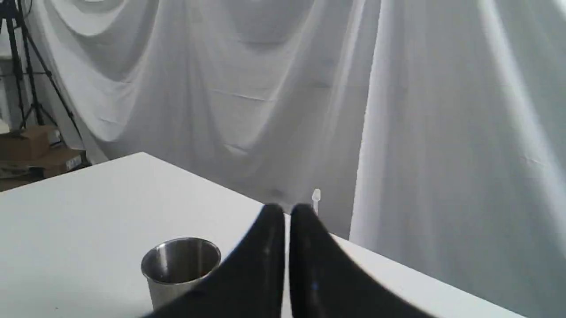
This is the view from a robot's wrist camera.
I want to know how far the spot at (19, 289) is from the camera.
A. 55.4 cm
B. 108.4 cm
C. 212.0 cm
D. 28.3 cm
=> A.
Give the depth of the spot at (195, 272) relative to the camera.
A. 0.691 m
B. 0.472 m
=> B.
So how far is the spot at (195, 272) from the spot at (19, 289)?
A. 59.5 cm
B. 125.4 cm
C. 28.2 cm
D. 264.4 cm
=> C.
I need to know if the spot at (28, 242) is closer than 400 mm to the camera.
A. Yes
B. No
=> B.
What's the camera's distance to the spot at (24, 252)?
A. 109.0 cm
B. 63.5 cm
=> B.
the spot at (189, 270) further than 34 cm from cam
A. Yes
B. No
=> A.
